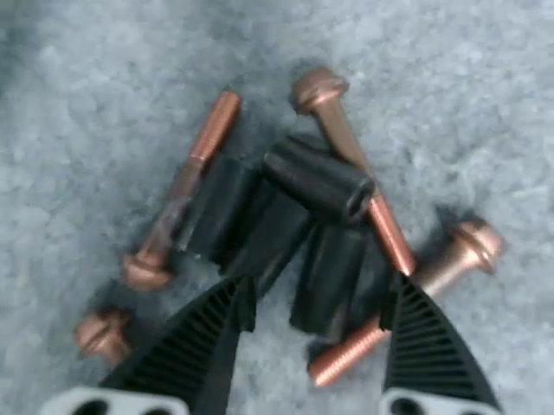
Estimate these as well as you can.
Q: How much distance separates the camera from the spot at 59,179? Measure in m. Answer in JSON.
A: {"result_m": 0.144}
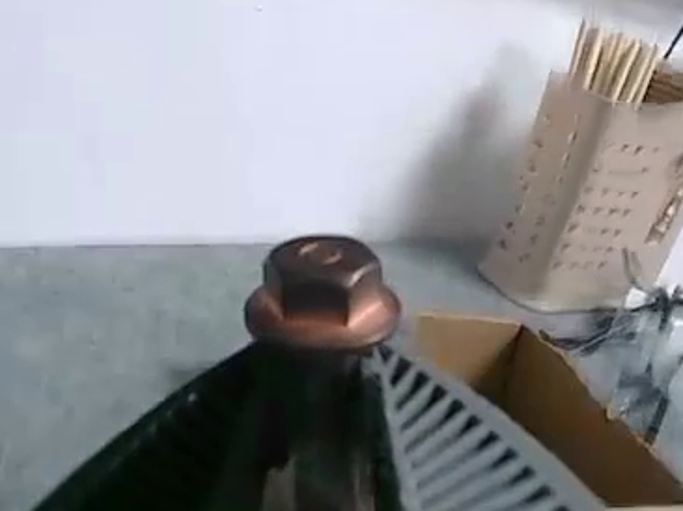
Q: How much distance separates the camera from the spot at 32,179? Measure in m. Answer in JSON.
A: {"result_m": 0.482}
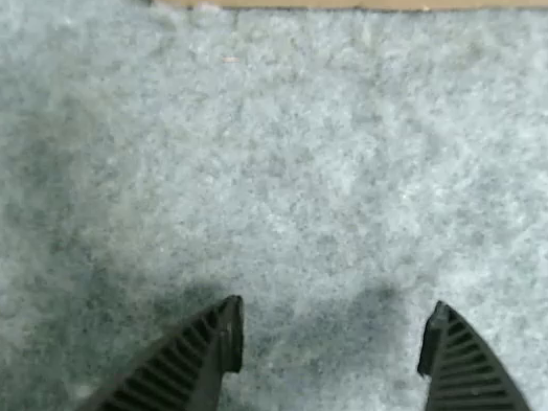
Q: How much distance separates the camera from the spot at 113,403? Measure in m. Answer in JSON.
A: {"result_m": 0.084}
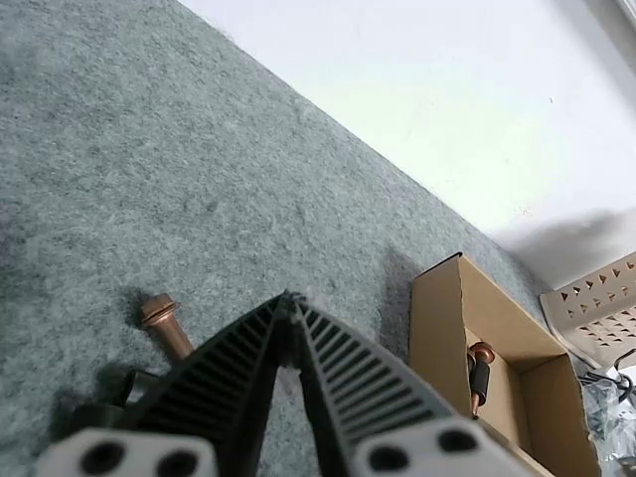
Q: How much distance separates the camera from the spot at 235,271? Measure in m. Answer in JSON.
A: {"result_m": 0.253}
